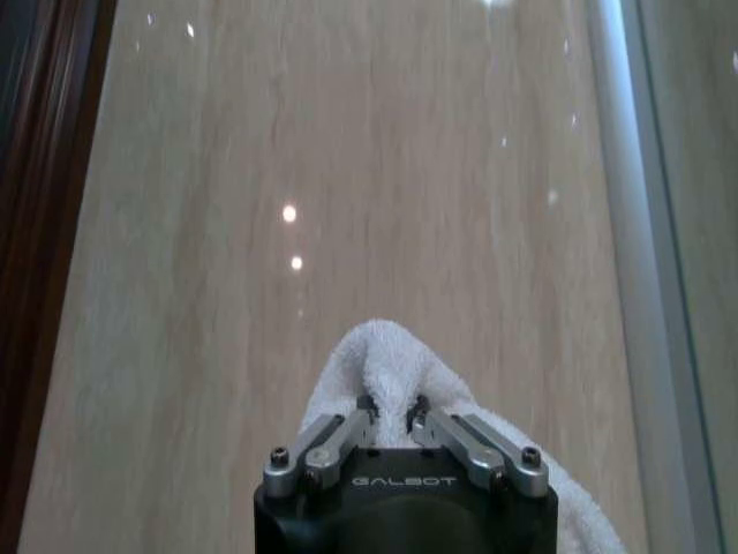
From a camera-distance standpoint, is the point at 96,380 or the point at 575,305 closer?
the point at 96,380

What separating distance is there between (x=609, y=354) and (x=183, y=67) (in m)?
0.418

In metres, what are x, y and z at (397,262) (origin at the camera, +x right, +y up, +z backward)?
(0.020, 0.012, -0.319)

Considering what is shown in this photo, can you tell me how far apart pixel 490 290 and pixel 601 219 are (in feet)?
0.403

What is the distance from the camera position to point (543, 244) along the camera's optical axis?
1.104 feet

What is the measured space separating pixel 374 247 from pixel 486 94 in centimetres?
16.2

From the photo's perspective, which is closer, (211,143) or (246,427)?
(246,427)

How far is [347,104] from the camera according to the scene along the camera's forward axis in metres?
0.344

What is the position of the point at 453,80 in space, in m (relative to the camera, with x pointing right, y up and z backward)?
(0.077, 0.145, -0.361)

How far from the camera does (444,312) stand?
316mm

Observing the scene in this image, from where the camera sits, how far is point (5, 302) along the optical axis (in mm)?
255

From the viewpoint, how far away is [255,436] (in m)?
0.281

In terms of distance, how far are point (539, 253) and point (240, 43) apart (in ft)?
1.009

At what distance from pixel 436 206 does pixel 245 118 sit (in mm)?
179

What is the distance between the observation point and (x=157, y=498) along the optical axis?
26.6 centimetres

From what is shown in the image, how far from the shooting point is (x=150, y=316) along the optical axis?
290mm

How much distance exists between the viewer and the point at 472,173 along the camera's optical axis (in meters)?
0.343

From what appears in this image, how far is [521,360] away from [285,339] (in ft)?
0.640

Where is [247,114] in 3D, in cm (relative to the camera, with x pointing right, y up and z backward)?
(-11.2, 11.1, -33.2)

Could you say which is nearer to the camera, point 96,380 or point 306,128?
point 96,380

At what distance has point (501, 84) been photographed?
0.365 m
